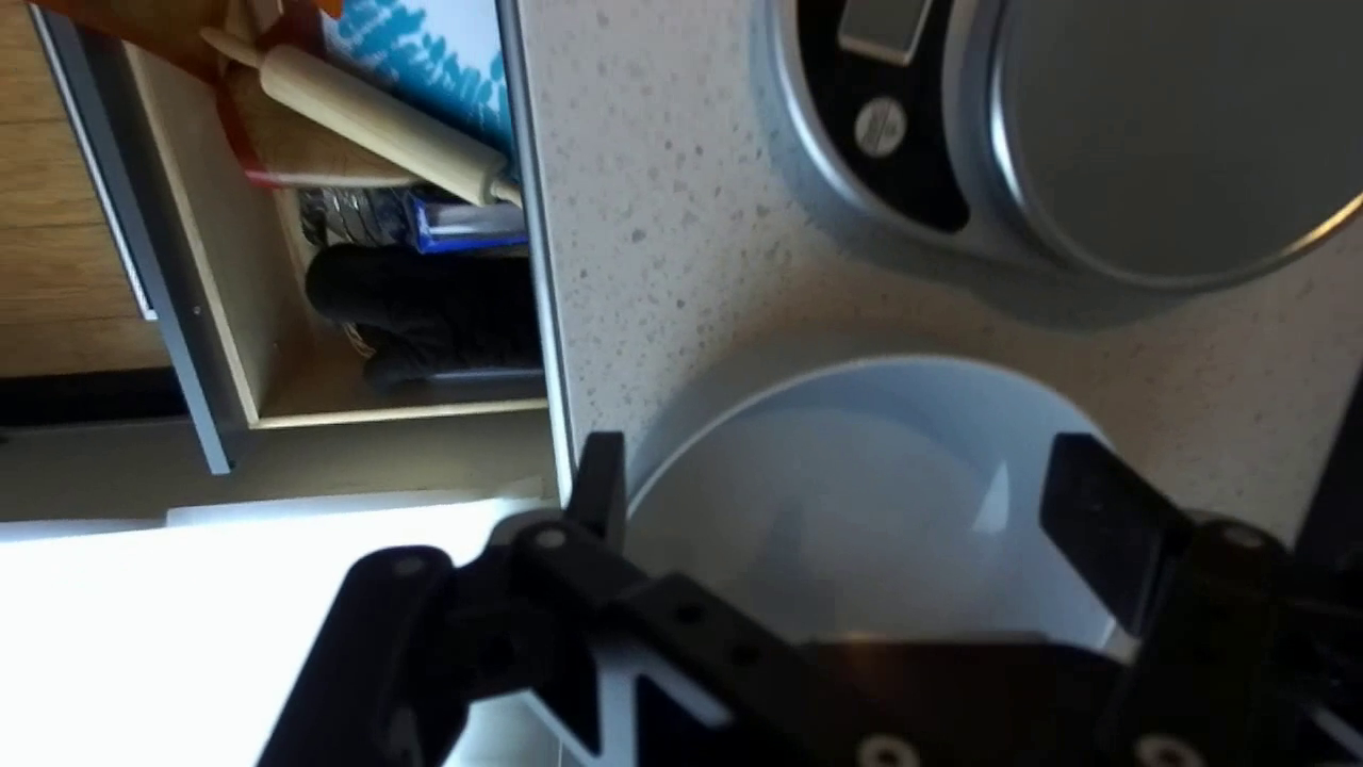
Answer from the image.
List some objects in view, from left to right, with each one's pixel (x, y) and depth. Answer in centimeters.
- open wooden drawer: [286, 366], 94.4 cm
- black oven mitt: [422, 316], 86.9 cm
- wooden rolling pin: [434, 151], 78.9 cm
- blue and white cloth: [443, 59], 77.0 cm
- white bowl: [825, 488], 30.9 cm
- silver kitchen scale: [1178, 145], 22.5 cm

